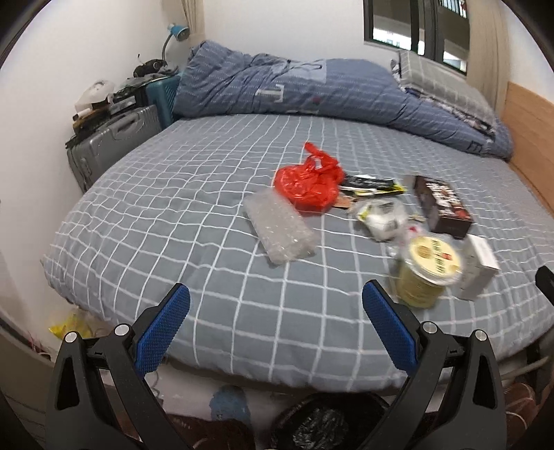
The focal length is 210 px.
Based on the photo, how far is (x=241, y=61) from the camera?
2.514 feet

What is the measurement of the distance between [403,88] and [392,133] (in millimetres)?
286

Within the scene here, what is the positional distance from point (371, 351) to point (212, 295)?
21.4 cm

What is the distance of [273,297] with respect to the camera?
0.252 meters

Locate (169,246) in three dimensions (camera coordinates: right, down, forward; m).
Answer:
(-0.167, 0.030, 0.308)

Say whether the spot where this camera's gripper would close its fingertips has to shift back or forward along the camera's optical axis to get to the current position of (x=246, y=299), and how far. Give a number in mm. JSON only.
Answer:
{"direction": "forward", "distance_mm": 119}

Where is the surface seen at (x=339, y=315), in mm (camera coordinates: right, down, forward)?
(78, 108, 238)

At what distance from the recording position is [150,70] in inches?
26.76

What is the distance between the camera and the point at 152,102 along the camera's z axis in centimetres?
73.5

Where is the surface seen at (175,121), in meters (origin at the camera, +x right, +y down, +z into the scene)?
(-0.471, -0.500, 0.841)

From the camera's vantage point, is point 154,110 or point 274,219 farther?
point 154,110

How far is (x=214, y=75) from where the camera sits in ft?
2.461

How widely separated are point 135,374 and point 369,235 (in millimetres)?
352

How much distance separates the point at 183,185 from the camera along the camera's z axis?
1.407ft

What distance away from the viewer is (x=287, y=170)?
1.245ft

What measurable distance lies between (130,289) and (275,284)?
8.54 inches

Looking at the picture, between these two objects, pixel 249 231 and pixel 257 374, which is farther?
pixel 249 231

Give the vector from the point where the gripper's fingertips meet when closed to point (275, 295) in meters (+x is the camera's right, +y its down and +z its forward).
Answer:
(0.000, 0.049, 0.123)

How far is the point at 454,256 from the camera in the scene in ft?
0.652

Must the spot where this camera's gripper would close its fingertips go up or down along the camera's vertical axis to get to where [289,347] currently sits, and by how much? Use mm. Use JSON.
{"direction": "down", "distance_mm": 107}

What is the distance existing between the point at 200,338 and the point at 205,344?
0.034ft

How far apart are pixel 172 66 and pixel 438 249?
4.116 ft

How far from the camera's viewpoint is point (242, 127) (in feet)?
2.293

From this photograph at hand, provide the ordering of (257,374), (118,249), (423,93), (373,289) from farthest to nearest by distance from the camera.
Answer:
(423,93)
(118,249)
(257,374)
(373,289)

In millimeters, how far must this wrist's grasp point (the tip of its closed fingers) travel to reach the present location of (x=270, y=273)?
148

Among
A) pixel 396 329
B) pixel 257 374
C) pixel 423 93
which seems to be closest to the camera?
pixel 396 329

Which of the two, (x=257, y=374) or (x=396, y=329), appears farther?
(x=257, y=374)
